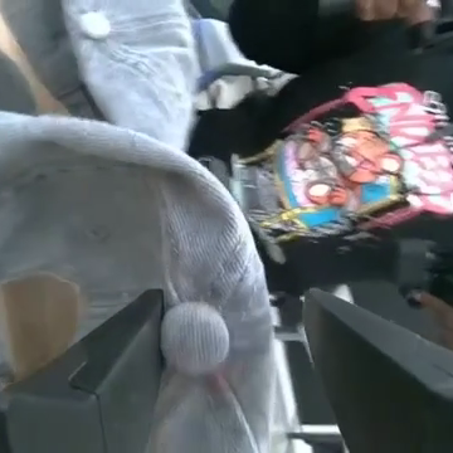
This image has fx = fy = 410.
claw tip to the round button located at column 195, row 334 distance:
0.6 in
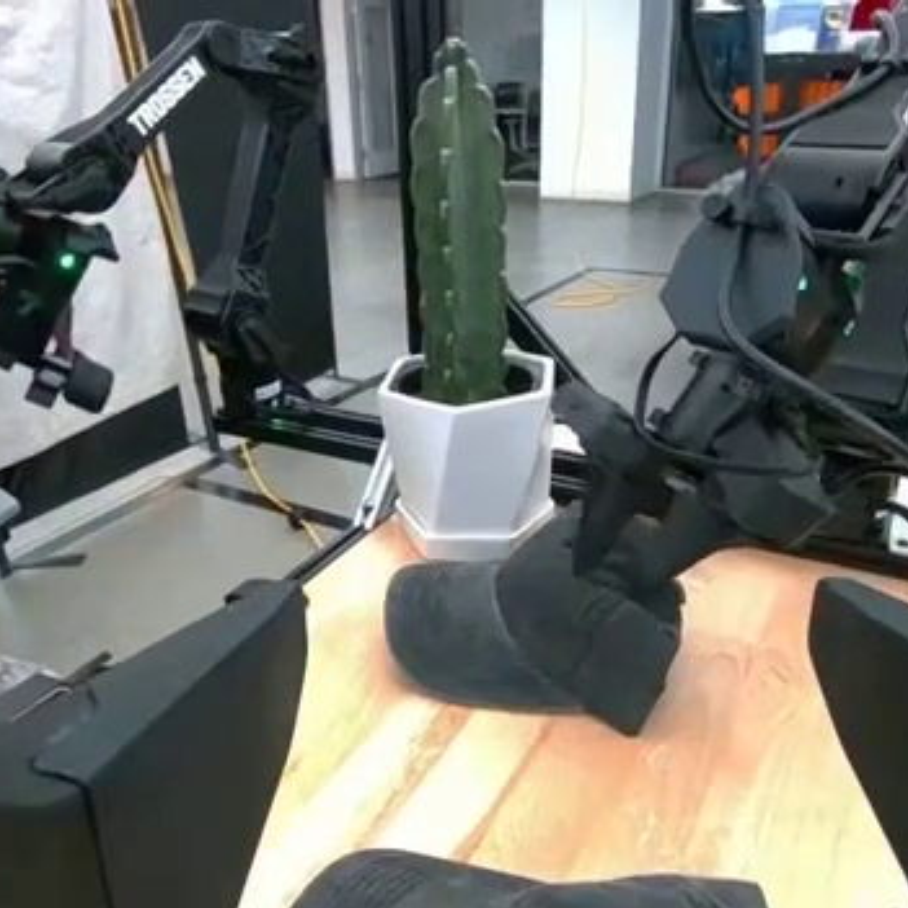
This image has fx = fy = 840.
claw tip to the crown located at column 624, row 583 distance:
16.3 in
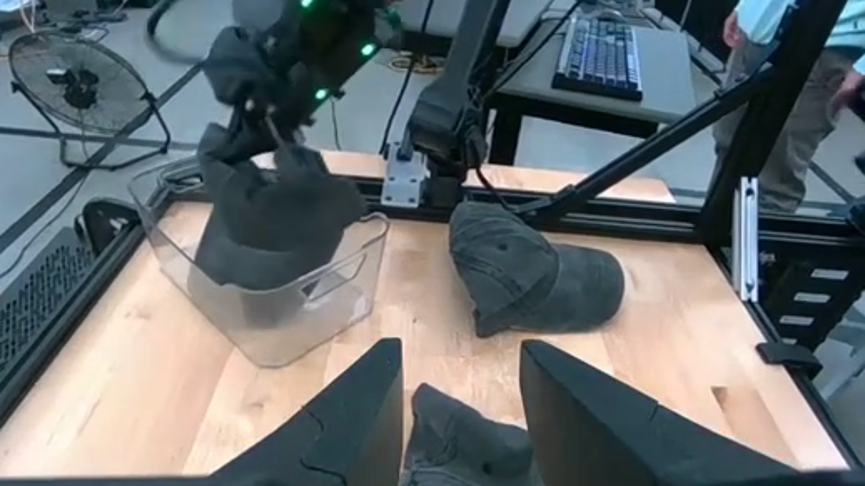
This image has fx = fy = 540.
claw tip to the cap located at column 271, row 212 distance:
14.6 in
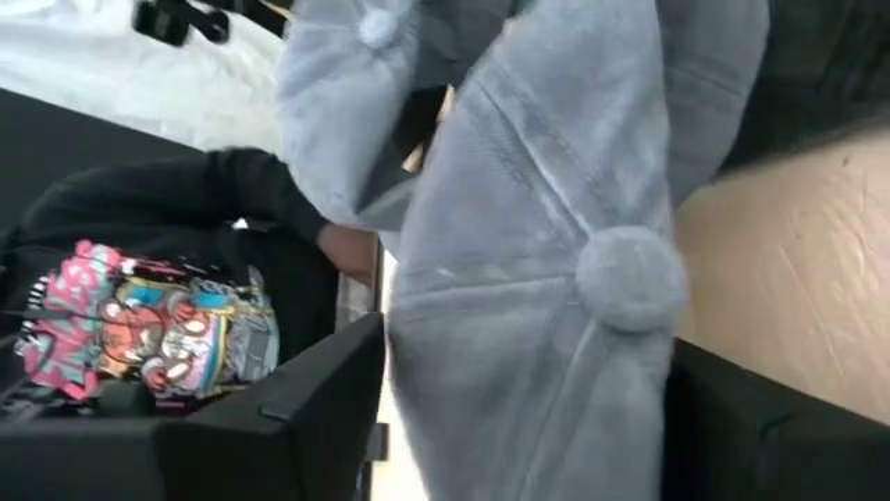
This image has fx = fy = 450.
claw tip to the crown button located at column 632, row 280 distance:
1.6 in
